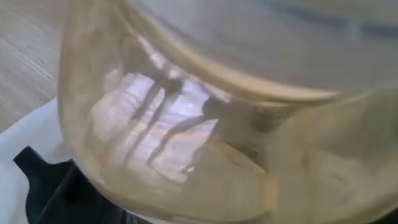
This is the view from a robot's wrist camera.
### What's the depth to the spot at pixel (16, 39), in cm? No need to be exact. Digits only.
33

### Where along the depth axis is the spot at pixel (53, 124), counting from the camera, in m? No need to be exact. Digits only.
0.24

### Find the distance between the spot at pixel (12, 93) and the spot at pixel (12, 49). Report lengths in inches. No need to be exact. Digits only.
2

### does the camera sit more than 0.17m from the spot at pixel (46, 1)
yes

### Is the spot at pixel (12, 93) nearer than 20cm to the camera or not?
no

